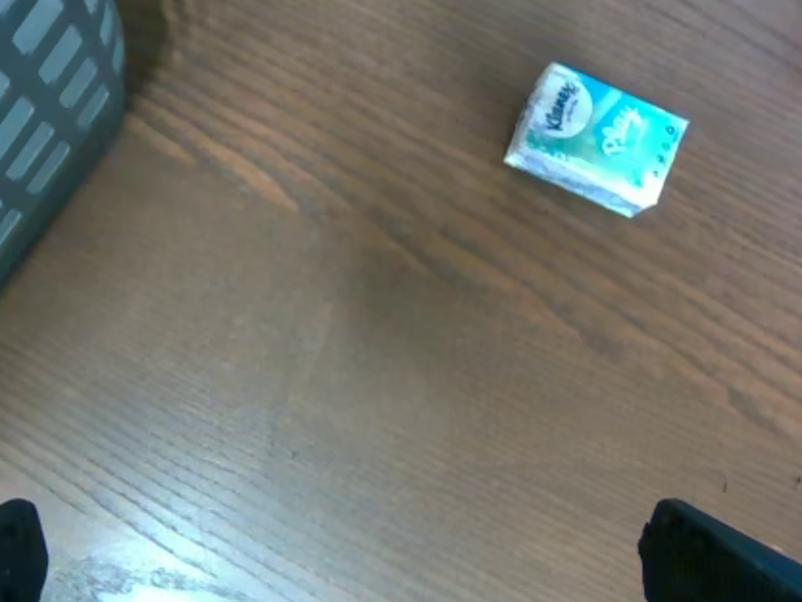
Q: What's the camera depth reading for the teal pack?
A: Around 30.6 cm
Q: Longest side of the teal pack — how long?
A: Around 7.6 cm
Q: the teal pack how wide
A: Around 5.2 cm
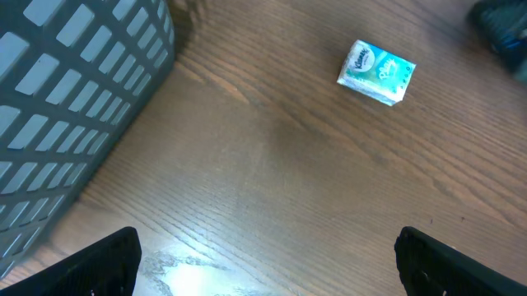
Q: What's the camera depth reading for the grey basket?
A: Around 17.7 cm
